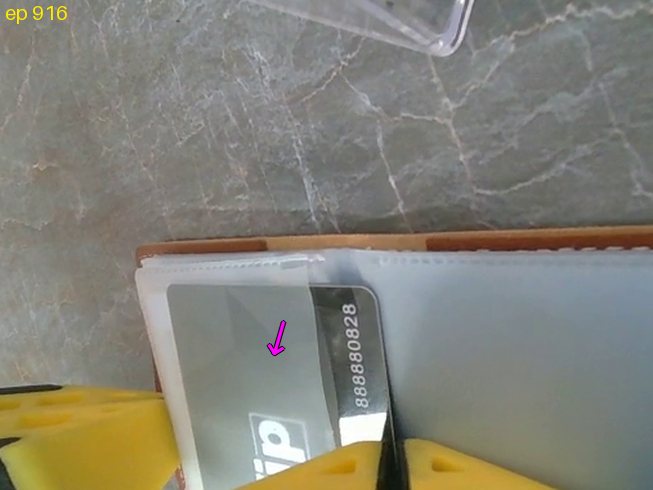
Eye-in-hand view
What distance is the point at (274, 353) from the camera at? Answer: around 10 cm
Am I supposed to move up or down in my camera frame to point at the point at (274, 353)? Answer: up
